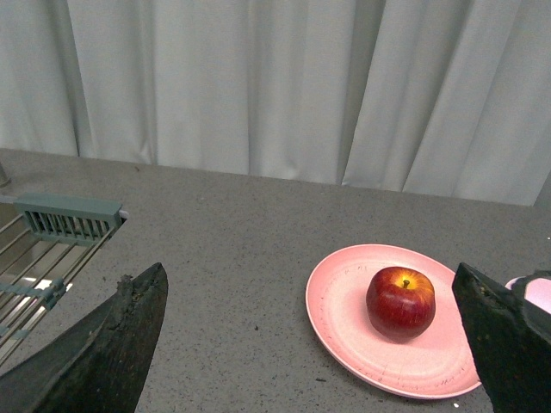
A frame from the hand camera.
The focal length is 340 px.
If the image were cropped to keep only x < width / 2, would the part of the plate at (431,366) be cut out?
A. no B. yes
B
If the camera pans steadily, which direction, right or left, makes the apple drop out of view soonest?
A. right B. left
B
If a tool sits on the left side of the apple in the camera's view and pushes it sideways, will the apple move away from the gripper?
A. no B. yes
B
